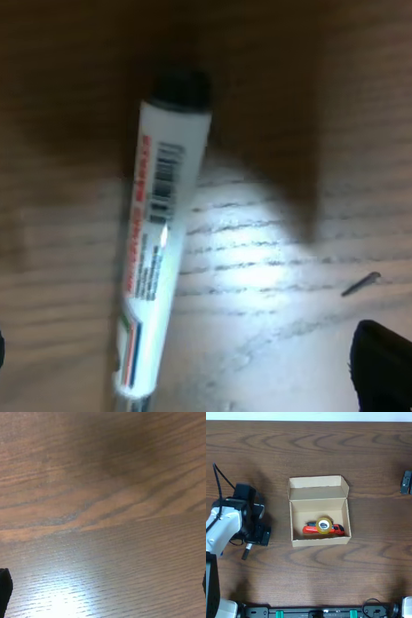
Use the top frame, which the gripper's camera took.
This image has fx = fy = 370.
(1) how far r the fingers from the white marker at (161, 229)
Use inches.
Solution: Approximately 1.2 inches.
